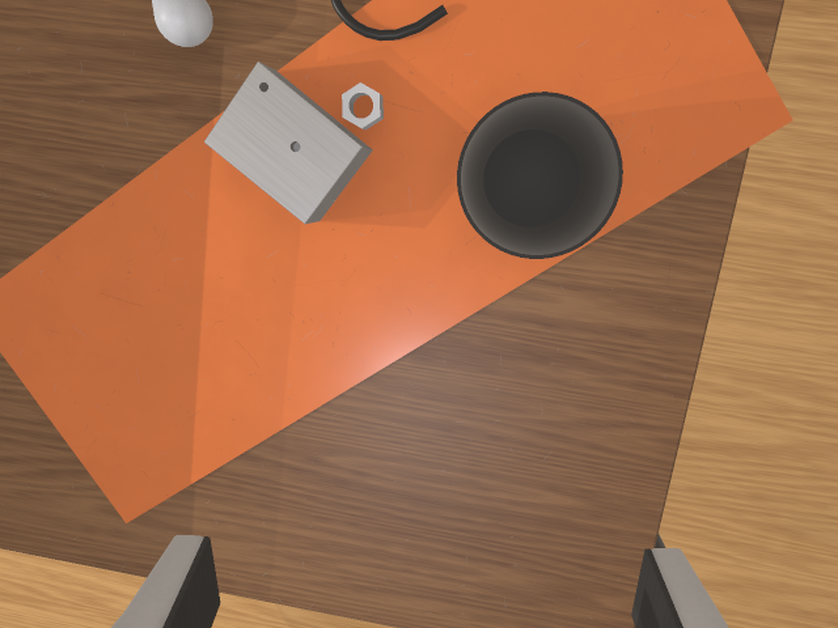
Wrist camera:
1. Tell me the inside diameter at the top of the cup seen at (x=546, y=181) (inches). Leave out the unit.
3.5
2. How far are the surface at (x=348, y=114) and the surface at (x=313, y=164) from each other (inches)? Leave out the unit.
1.8
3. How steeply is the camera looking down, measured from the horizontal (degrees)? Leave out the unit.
77
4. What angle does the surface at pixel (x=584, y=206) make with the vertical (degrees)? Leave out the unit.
14
